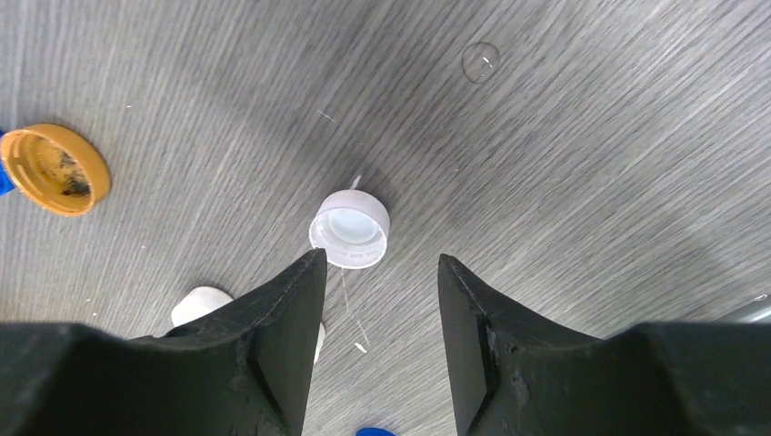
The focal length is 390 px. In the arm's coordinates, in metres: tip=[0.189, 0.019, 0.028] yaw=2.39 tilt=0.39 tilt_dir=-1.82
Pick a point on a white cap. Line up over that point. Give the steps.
White cap: pixel (350, 227)
Going straight down, the gripper lands at: (383, 251)
Offset right in the image ~ -0.015 m
Offset up in the image ~ 0.006 m
Image right, in the arm's axes = (cos(yaw), sin(yaw)) = (cos(2.39), sin(2.39)) = (-0.731, 0.683)
Image up, in the arm's axes = (-sin(yaw), cos(yaw)) = (-0.683, -0.731)
Move = offset right * image right + offset up * image up = -0.015 * (-0.731, 0.683) + 0.006 * (-0.683, -0.731) = (0.007, -0.015) m
Target = tip + move = (0.189, 0.019) + (0.007, -0.015) = (0.196, 0.004) m
Length of the move = sqrt(0.007**2 + (-0.015)**2) = 0.017 m
Lined up before the move (within 0.02 m)? 0.017 < 0.02, so yes
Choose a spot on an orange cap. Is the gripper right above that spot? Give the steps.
Orange cap: pixel (55, 171)
Going straight down, the gripper lands at: (383, 251)
Offset right in the image ~ -0.156 m
Offset up in the image ~ 0.017 m
Image right, in the arm's axes = (cos(yaw), sin(yaw)) = (cos(2.39), sin(2.39)) = (-0.731, 0.683)
Image up, in the arm's axes = (-sin(yaw), cos(yaw)) = (-0.683, -0.731)
Move = offset right * image right + offset up * image up = -0.156 * (-0.731, 0.683) + 0.017 * (-0.683, -0.731) = (0.102, -0.119) m
Target = tip + move = (0.189, 0.019) + (0.102, -0.119) = (0.291, -0.100) m
Length of the move = sqrt(0.102**2 + (-0.119)**2) = 0.157 m
Lined up (within 0.02 m)? 0.157 >= 0.02, so no
